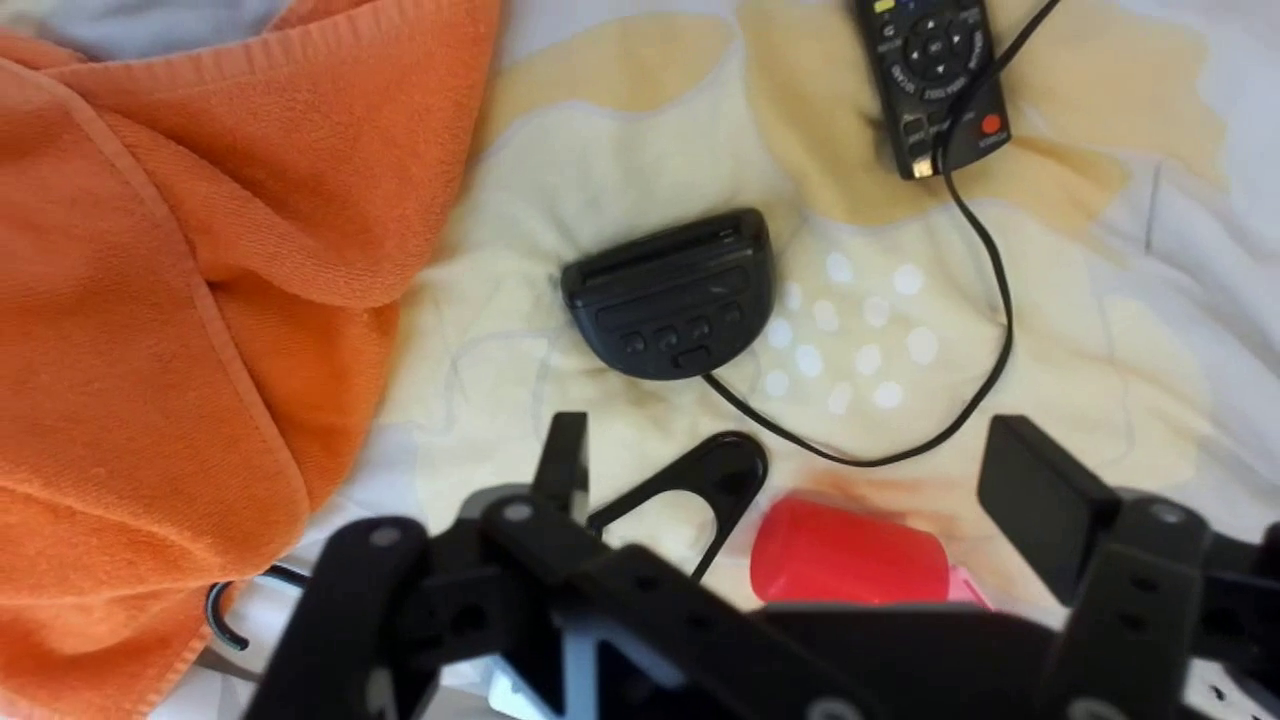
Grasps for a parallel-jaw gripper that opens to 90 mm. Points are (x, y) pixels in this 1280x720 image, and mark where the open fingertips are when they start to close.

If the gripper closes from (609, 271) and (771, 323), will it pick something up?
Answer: No

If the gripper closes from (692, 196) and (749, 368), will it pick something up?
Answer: Yes

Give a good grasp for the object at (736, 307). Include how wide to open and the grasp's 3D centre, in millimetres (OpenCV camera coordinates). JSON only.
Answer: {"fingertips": [[666, 213], [700, 380]], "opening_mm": 85, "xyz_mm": [18, -30, 348]}

